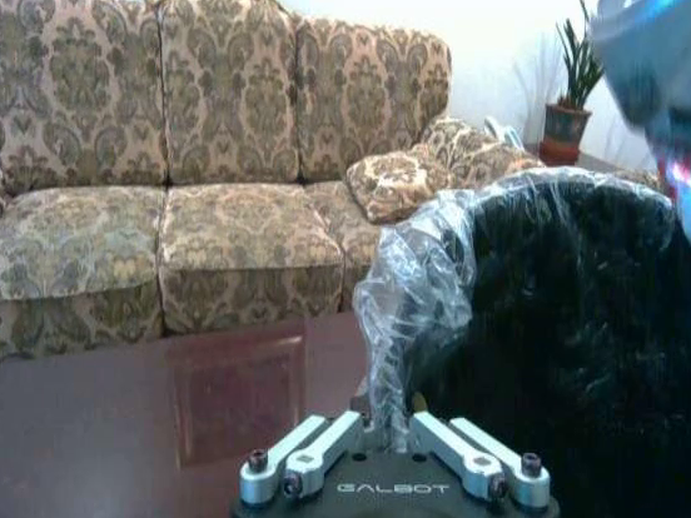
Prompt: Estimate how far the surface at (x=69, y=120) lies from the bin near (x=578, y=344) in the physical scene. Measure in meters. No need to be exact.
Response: 1.78

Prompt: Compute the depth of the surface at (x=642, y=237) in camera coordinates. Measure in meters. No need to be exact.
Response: 0.24

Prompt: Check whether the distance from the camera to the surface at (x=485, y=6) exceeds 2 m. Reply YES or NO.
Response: YES

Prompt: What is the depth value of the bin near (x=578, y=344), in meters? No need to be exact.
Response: 0.26

